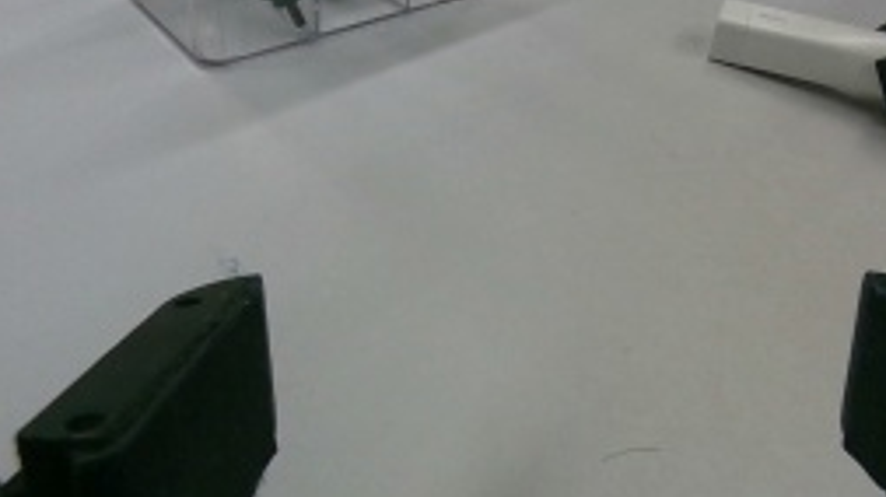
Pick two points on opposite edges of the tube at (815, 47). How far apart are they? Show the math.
True size: about 2.5 cm
Edges: (808, 80), (822, 19)
Apparent size = sqrt((822 - 808)^2 + (80 - 19)^2) = 63 px
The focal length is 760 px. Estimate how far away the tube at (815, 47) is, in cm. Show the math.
Distance = focal length * true size / apparent size = 760 * 2.5 / 63 = 30.2 cm
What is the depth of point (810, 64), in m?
0.305
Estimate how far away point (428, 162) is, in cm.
23.9
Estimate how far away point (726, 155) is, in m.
0.273
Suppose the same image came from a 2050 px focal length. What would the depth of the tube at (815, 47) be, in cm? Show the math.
Distance = focal length * true size / apparent size = 2050 * 2.5 / 63 = 81.3 cm
